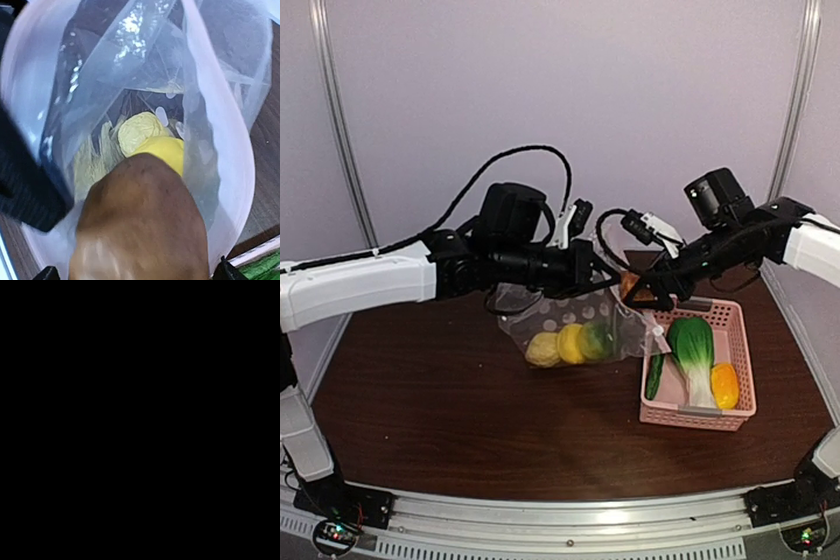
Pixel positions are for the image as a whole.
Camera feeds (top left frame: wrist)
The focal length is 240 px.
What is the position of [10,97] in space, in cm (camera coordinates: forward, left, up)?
(6.1, 3.7, 1.2)

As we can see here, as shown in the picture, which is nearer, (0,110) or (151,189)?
(0,110)

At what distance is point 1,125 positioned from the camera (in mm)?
60

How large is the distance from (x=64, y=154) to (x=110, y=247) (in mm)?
32

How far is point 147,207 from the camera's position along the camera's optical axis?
7.9 centimetres

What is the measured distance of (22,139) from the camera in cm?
6.3

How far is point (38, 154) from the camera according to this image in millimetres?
66

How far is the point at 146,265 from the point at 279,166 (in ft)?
1.085

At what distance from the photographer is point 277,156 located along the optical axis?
12.95 inches

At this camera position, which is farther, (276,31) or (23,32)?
(276,31)

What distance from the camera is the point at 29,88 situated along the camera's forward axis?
0.063 metres

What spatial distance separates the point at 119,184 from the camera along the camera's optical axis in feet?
0.278

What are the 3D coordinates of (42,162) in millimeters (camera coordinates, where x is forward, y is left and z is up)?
(67, 29, -7)

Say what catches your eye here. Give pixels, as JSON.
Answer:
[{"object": "lemon", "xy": [164, 151]}]

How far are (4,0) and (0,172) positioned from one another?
0.288 ft

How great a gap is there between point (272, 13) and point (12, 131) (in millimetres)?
604

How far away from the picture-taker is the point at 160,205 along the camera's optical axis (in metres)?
0.080

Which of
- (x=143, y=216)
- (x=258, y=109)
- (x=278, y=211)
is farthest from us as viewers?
(x=258, y=109)
